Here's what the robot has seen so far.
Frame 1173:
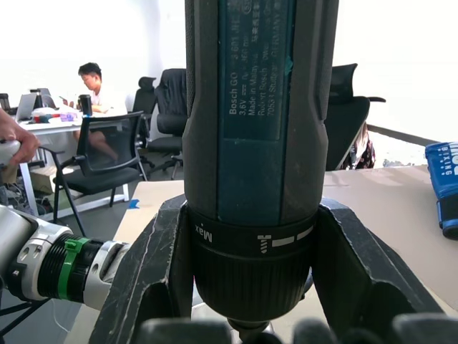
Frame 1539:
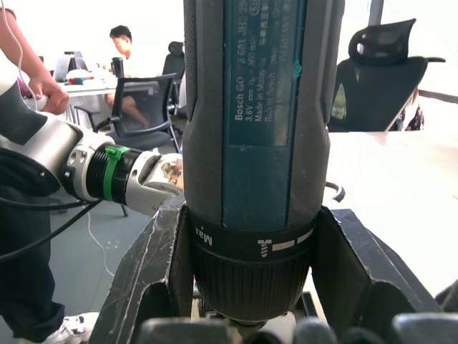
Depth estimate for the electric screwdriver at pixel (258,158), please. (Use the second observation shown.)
around 6.3 centimetres
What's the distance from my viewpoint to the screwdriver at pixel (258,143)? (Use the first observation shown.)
around 6.2 centimetres
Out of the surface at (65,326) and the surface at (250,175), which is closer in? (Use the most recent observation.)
the surface at (250,175)
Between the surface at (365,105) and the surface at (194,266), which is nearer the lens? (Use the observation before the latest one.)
the surface at (194,266)
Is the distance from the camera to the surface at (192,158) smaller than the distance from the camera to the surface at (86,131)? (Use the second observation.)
yes
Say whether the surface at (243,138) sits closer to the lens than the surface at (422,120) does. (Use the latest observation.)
yes
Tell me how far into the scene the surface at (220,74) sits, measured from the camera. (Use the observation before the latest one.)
around 6.1 centimetres
